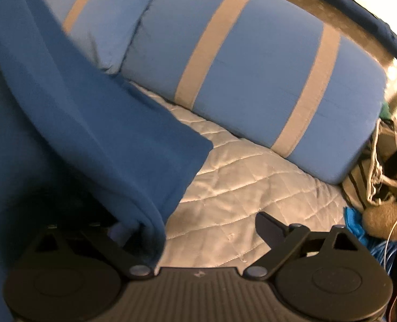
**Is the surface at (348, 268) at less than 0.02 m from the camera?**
No.

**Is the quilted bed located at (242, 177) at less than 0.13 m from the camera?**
No.

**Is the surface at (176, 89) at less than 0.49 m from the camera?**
Yes.

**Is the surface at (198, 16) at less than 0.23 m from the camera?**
No.

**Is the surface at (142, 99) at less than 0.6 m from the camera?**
Yes.

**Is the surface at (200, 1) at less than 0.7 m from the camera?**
Yes.

